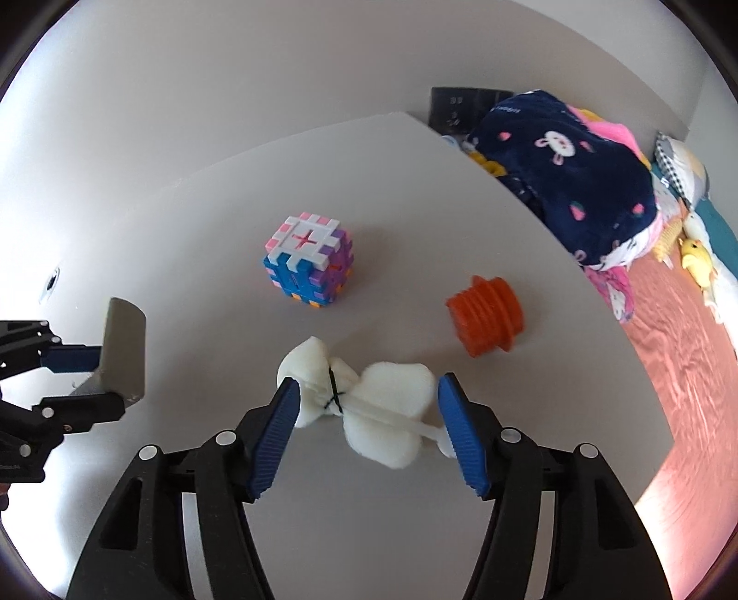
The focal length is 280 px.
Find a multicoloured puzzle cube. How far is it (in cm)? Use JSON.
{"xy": [308, 259], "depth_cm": 14.5}
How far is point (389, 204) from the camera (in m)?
0.221
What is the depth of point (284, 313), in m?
0.174
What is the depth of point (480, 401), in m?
0.143
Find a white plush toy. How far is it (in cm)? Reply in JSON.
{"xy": [383, 405], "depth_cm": 11.5}
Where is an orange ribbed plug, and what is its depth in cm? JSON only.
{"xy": [485, 313], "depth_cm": 13.3}
